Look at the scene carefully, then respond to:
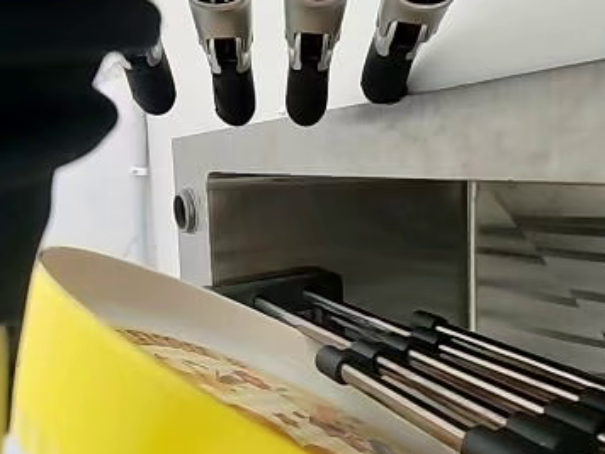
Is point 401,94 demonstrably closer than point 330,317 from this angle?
Yes

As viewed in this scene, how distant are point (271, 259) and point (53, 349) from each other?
0.176 meters

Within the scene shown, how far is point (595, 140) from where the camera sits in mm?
112

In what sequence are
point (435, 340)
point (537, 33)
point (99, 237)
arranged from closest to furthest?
point (537, 33) < point (435, 340) < point (99, 237)

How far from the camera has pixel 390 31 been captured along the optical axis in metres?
0.132

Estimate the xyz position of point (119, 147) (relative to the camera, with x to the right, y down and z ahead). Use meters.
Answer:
(-0.131, -0.057, 0.374)

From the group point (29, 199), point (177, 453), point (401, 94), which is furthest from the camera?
point (401, 94)

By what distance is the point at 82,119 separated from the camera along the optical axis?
0.059m

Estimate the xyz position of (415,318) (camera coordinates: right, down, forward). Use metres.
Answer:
(0.046, 0.038, 0.229)

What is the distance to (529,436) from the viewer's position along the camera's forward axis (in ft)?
0.497

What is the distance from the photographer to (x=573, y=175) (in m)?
0.117

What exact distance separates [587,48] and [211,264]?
179 millimetres

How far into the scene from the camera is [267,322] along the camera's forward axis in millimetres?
224

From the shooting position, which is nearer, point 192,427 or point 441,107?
point 192,427

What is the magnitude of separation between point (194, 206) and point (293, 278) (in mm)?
67

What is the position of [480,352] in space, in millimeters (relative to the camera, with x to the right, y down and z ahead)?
(61, 43, 196)

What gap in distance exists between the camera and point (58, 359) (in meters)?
0.092

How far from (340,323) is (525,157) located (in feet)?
0.435

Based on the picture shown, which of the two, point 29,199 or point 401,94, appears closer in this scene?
point 29,199

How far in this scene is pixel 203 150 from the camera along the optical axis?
266 millimetres

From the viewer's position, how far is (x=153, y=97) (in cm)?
17.0

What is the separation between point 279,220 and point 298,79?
11.8 cm

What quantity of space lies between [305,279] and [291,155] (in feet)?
0.260
